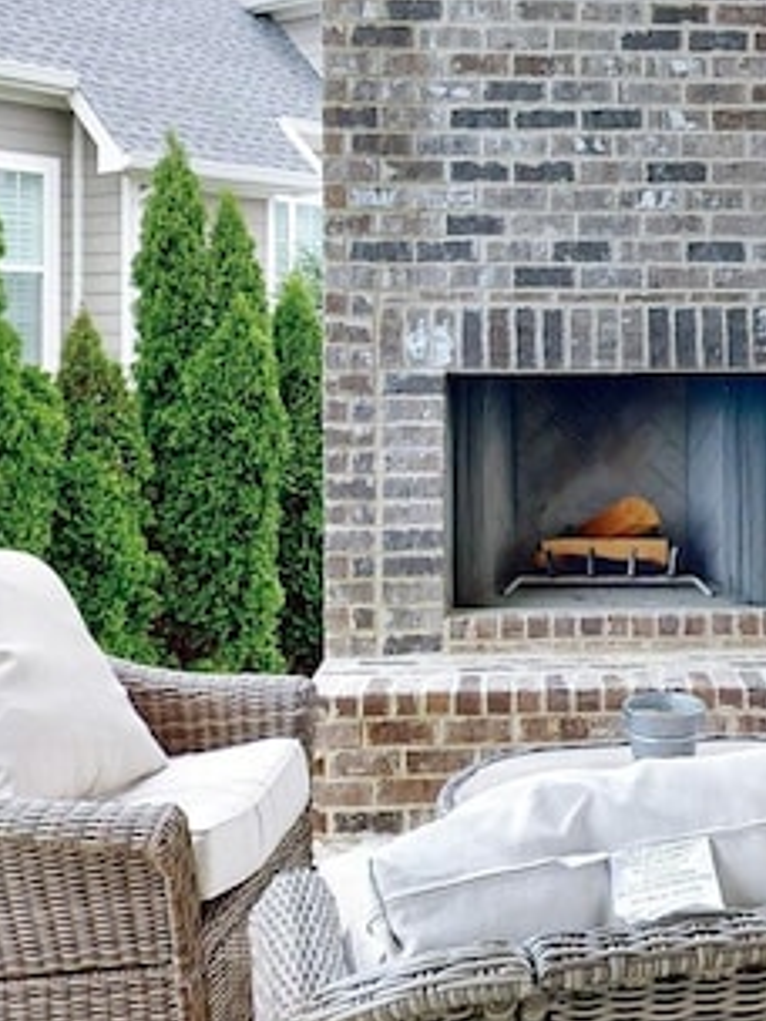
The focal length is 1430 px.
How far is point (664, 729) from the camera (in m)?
2.471
